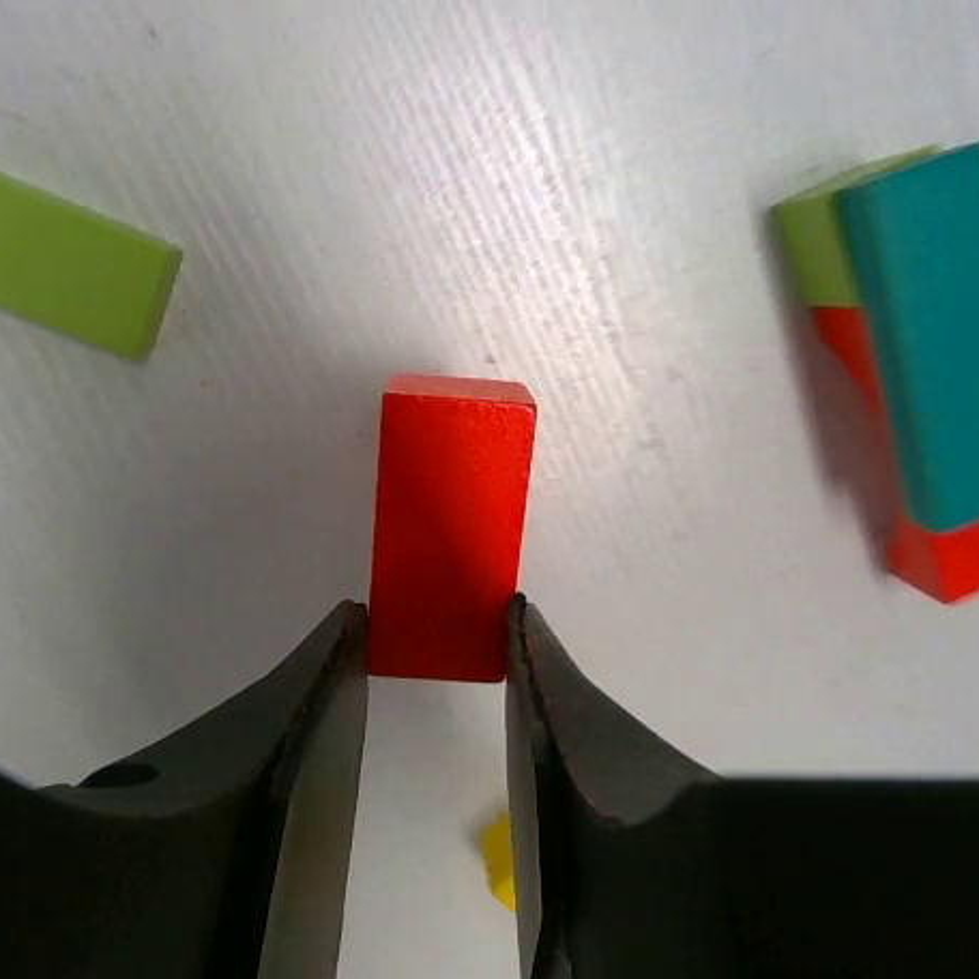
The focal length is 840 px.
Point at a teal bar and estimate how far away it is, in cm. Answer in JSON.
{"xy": [937, 333], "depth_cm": 16.6}
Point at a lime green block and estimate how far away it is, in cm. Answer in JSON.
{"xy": [819, 241], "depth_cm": 18.0}
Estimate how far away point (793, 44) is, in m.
0.183
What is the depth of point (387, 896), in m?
0.229
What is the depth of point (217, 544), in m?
0.199
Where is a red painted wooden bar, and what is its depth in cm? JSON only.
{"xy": [454, 527], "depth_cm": 14.0}
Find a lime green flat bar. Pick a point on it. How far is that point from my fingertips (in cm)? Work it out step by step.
Where the fingertips would meet: at (439, 622), depth ≈ 14.9 cm
Lime green flat bar: at (39, 252), depth ≈ 16.9 cm
Forward = object depth − fingertip depth = 16.9 − 14.9 = 2.0 cm
Right of the fingertips ≈ -8.2 cm
Down from the fingertips ≈ -7.2 cm
Straight-line distance = √(forward² + right² + down²) = √(2.0² + (-8.2)² + (-7.2)²) = 11.1 cm
